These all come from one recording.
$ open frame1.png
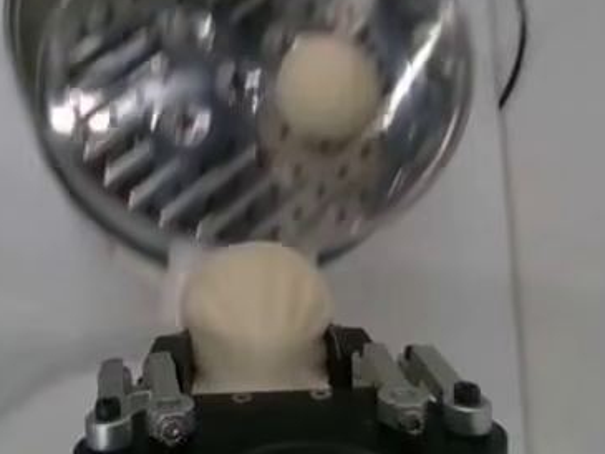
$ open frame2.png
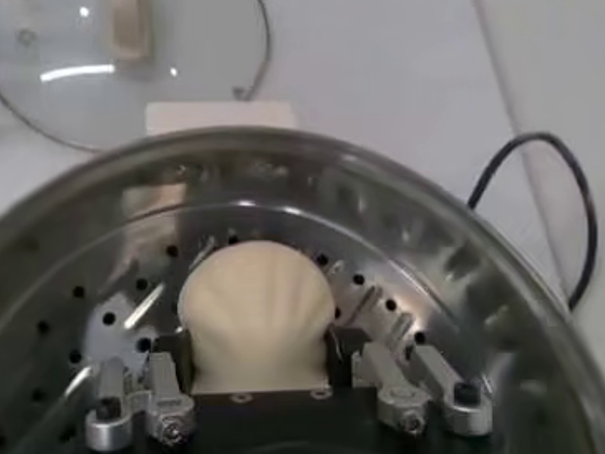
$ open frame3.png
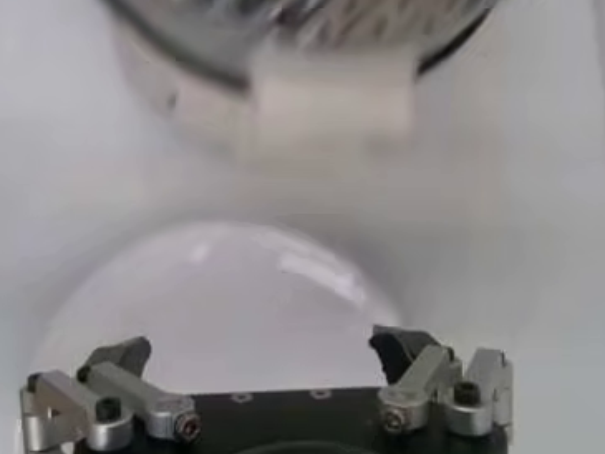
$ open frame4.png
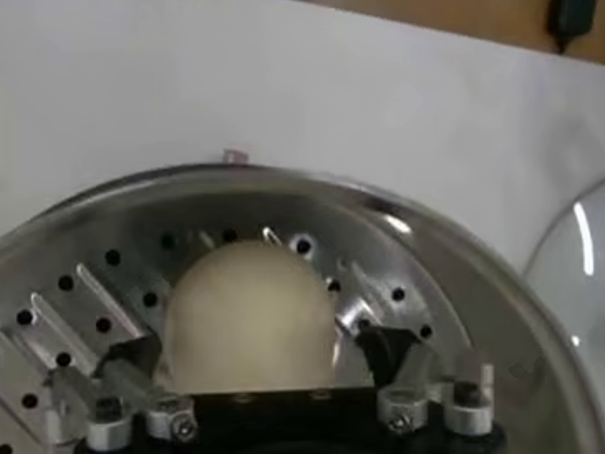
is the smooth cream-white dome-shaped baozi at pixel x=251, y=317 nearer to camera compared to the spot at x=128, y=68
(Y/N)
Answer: Y
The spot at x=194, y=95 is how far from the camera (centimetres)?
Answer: I'd estimate 37.4 centimetres.
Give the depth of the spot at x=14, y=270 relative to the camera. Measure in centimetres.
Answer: Estimated at 20.9 centimetres.
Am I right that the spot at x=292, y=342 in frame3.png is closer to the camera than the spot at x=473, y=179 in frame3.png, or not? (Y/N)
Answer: Y
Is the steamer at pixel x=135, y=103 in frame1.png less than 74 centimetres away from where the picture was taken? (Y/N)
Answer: Y
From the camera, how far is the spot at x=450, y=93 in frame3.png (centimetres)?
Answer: That's 52.6 centimetres.
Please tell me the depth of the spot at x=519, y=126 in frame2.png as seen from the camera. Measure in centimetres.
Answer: Roughly 58.1 centimetres.
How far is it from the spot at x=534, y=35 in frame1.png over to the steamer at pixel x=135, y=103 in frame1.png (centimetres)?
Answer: About 48.6 centimetres apart.
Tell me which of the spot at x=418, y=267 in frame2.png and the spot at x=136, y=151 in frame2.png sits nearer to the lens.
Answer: The spot at x=136, y=151 in frame2.png is the nearer one.
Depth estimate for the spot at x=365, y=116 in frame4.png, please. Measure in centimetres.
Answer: The spot at x=365, y=116 in frame4.png sits about 41.2 centimetres away.
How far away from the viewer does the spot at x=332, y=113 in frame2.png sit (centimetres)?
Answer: The spot at x=332, y=113 in frame2.png sits about 53.2 centimetres away.
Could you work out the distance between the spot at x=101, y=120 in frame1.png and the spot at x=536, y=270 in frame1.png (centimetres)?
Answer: 46.1 centimetres
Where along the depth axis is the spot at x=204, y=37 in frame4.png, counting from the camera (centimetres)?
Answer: 37.0 centimetres or so.
